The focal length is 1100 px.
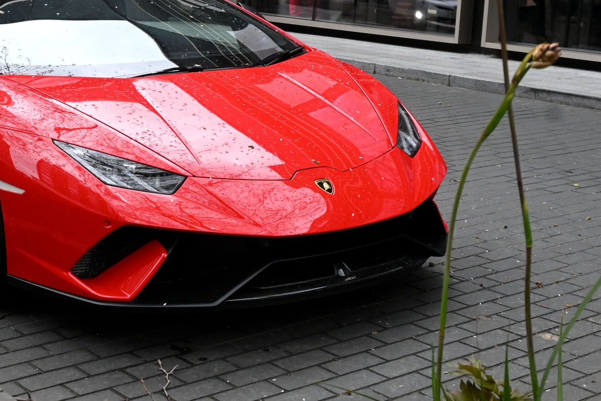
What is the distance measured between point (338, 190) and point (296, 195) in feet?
0.68

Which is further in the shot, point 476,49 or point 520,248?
point 476,49

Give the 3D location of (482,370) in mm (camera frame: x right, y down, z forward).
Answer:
(389, 364, 2444)

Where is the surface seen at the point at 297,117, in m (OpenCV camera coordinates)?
(-0.01, -0.37, 4.91)

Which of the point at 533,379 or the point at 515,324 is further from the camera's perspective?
the point at 515,324

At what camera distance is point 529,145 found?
920 cm

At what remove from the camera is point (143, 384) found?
4071 mm

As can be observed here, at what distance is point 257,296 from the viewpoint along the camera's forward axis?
4.25 m

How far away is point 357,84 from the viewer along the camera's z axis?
551cm

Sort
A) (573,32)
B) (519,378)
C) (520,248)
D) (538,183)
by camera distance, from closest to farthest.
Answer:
(519,378)
(520,248)
(538,183)
(573,32)

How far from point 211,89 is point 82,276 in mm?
1168

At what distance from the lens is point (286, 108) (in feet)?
16.3

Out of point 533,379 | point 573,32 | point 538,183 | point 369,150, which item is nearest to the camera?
point 533,379

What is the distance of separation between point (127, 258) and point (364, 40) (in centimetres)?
1324

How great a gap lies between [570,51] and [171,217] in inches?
439

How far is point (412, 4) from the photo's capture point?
1626 centimetres

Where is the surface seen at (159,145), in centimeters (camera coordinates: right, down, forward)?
(-57, -22, 439)

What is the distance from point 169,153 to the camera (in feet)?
14.3

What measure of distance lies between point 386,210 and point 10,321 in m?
1.66

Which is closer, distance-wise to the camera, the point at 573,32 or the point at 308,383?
the point at 308,383

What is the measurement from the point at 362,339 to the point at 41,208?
4.65ft

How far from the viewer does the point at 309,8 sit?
59.1 feet

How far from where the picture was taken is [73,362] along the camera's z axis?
4237mm
